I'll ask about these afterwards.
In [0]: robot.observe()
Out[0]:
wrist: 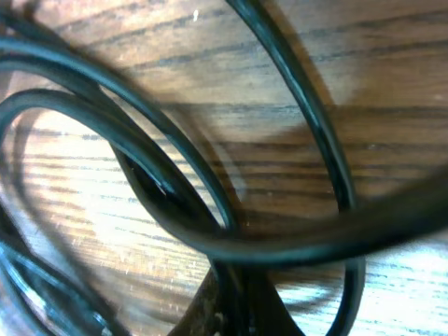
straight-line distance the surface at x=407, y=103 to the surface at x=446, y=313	5.8 cm
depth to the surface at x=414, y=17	5.3 cm
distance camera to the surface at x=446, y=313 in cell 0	7.5 cm
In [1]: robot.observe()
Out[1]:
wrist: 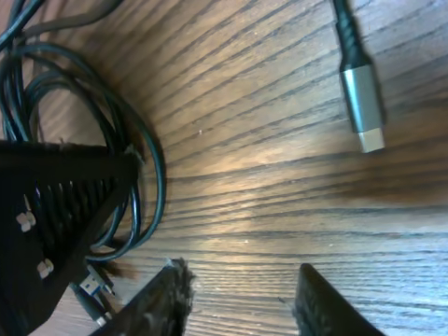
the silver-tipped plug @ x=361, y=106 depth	10.0 cm
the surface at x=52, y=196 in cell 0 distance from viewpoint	12.0 cm
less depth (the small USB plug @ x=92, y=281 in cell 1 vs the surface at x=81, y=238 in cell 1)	The surface at x=81, y=238 in cell 1
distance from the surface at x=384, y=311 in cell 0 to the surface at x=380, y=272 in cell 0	1.4 cm
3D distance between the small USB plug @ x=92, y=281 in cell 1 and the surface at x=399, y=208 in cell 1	20.1 cm
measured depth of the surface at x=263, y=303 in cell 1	14.9 cm
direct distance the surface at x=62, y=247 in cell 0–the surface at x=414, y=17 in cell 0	14.4 cm
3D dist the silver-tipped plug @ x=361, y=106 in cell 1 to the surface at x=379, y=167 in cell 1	2.2 cm
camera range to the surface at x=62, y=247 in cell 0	13.3 cm
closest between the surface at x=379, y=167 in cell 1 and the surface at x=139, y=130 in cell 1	The surface at x=379, y=167 in cell 1
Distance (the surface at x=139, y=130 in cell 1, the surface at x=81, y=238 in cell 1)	6.0 cm
